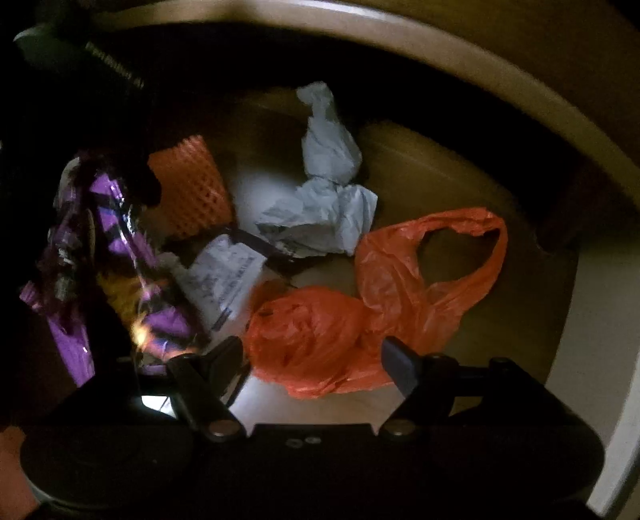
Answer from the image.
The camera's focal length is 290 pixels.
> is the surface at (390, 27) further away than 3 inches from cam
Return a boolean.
true
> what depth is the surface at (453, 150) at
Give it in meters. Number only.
0.222
